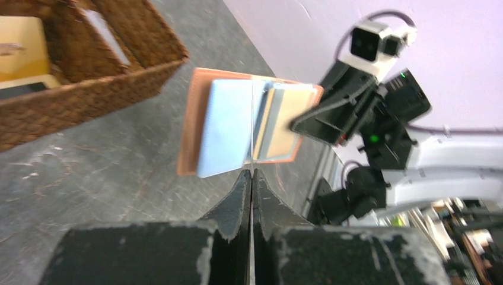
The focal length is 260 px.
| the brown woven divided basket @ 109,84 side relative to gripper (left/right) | left |
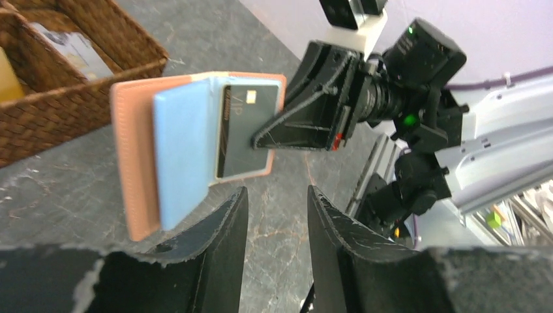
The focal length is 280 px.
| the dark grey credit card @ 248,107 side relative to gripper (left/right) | left |
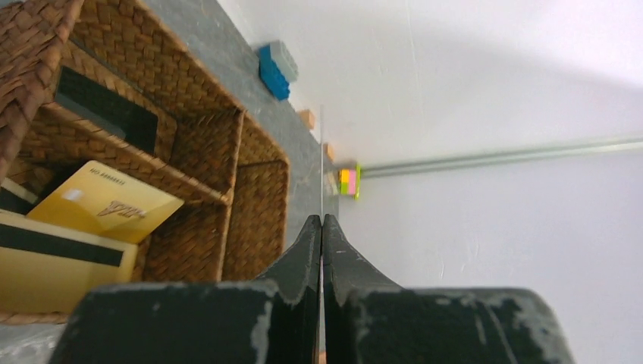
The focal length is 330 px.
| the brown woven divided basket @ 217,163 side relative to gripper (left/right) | left |
